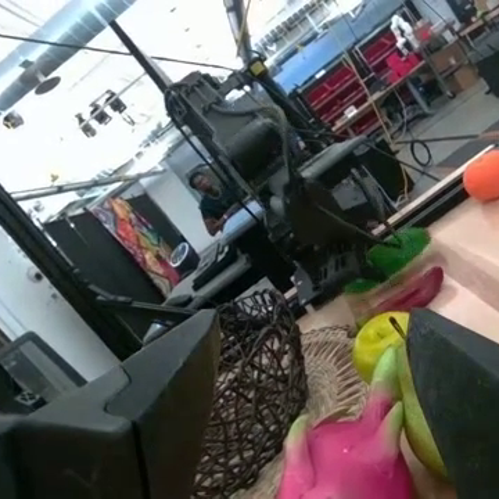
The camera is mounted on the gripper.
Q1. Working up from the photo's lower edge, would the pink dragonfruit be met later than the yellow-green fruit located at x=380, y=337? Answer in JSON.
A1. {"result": "no"}

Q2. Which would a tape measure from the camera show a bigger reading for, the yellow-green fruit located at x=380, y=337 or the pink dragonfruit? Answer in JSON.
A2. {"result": "the yellow-green fruit"}

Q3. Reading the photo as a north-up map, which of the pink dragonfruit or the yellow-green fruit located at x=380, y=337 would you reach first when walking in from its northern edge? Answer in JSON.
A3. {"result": "the yellow-green fruit"}

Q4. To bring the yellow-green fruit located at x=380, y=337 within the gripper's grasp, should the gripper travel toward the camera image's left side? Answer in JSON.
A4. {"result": "no"}

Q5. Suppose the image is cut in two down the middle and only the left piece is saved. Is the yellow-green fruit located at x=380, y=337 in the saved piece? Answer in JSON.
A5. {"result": "no"}

